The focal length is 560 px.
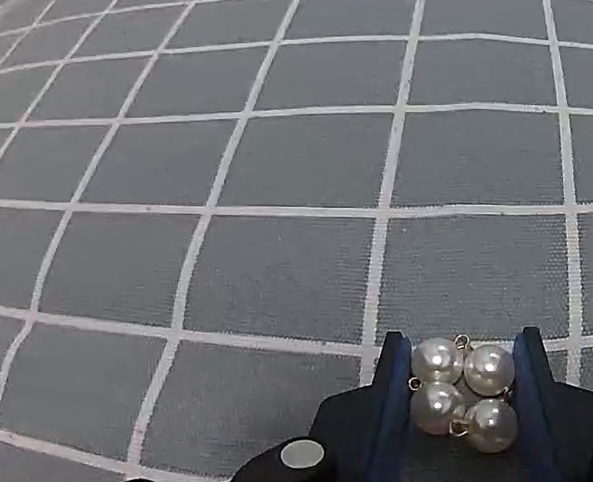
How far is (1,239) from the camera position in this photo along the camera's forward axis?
16.8 cm

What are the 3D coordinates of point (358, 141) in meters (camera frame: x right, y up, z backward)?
(0.018, 0.029, -0.159)

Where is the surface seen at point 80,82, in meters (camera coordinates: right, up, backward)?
(-0.091, 0.061, -0.208)

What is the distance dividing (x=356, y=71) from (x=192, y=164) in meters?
0.061

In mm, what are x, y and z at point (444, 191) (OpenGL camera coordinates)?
(39, 13, -143)

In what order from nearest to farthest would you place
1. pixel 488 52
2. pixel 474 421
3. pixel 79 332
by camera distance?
1. pixel 474 421
2. pixel 79 332
3. pixel 488 52

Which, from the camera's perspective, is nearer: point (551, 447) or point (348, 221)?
point (551, 447)

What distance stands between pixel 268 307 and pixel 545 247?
0.070m

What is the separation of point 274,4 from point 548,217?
0.142 meters

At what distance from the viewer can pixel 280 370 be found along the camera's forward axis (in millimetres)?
124

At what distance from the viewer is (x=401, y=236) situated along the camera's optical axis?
5.41 inches

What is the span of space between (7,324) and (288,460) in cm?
11.3

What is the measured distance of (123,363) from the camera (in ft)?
0.441

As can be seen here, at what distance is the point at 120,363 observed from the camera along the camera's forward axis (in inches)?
5.30

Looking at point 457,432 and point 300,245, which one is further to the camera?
point 300,245

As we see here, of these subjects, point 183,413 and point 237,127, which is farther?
point 237,127

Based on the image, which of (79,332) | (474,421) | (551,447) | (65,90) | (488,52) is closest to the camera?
(551,447)

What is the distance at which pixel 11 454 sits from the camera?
126 mm

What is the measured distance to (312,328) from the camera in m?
0.129

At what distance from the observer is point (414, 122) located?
0.520 ft

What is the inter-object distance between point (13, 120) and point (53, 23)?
71mm

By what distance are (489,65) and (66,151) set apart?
0.491 ft

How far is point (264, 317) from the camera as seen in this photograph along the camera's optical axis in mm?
133
